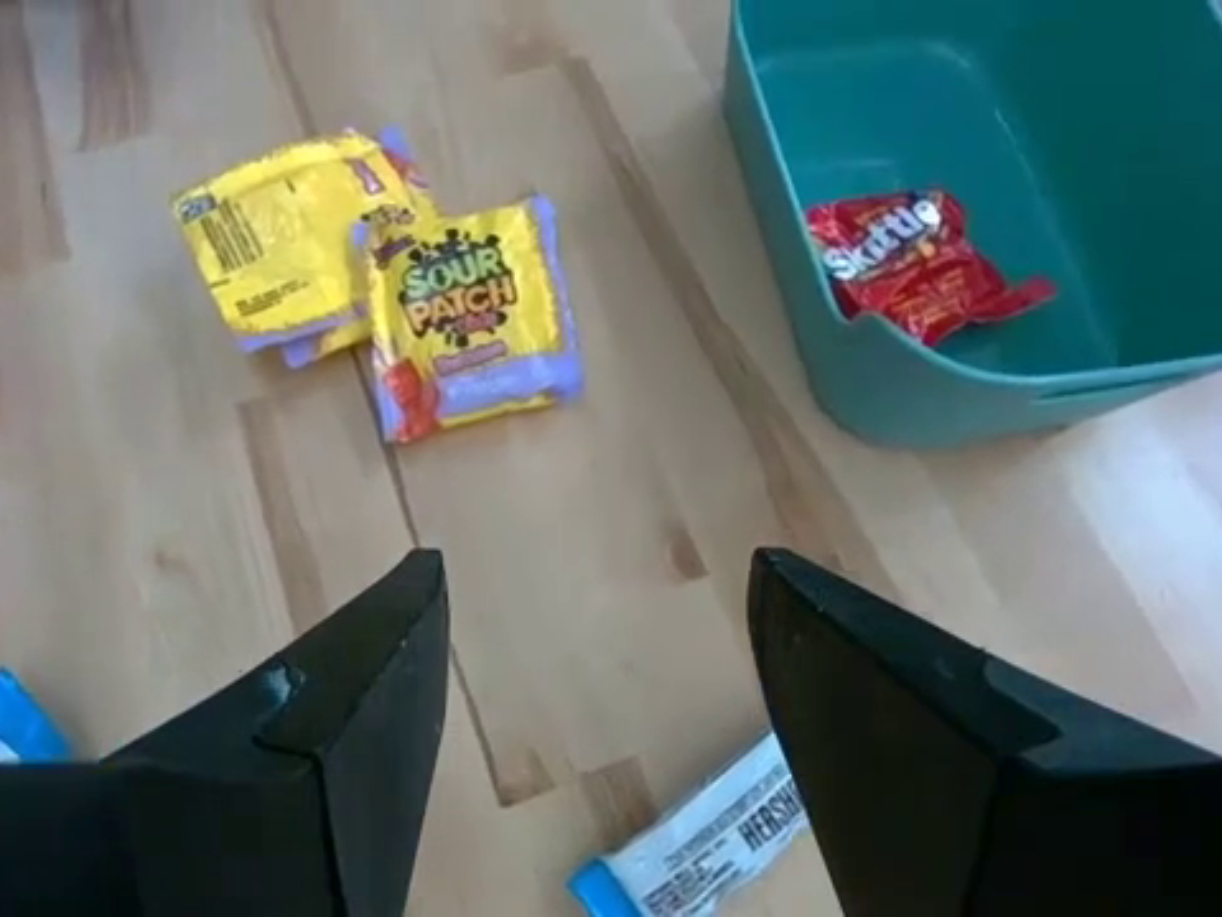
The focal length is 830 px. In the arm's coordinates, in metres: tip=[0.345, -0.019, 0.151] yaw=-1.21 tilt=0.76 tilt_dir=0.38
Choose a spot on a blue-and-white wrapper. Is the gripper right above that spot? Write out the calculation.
Blue-and-white wrapper: pixel (701, 829)
Where the gripper would land: (587, 717)
Error right in the image: about 0.031 m
Error up in the image: about -0.032 m
Image right, in the arm's axes = (cos(yaw), sin(yaw)) = (cos(-1.21), sin(-1.21)) = (0.353, -0.936)
Image up, in the arm's axes = (-sin(yaw), cos(yaw)) = (0.936, 0.353)
Move = error right * image right + error up * image up = 0.031 * (0.353, -0.936) + (-0.032) * (0.936, 0.353) = (-0.019, -0.040) m
Target = tip + move = (0.345, -0.019) + (-0.019, -0.040) = (0.326, -0.059) m
Distance to move = sqrt((-0.019)^2 + (-0.040)^2) = 0.044 m
Lined up (within 0.02 m)? 0.044 >= 0.02, so no
